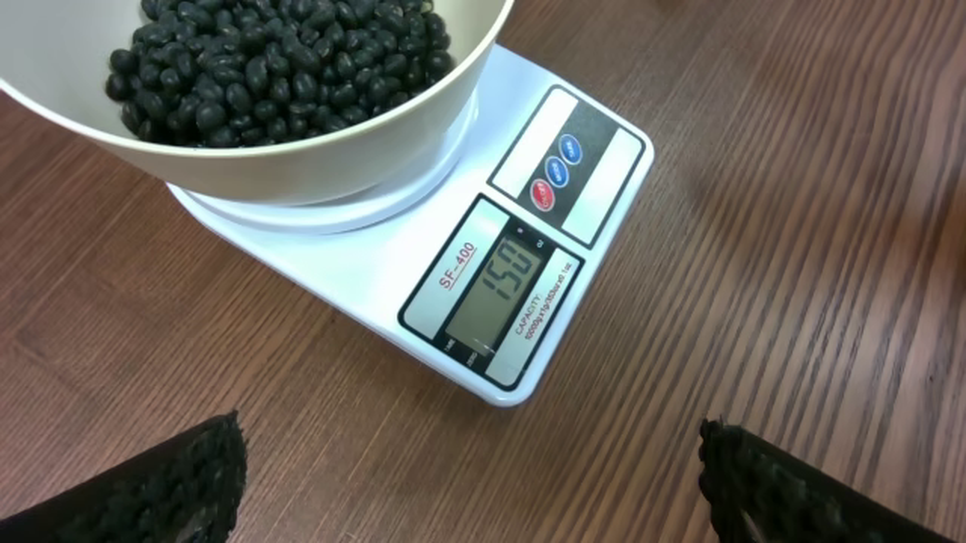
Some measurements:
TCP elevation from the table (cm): 11.7
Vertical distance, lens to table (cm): 21.7
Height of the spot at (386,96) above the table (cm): 5.6
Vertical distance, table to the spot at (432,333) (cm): 2.1
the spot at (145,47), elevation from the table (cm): 5.6
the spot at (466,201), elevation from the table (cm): 2.3
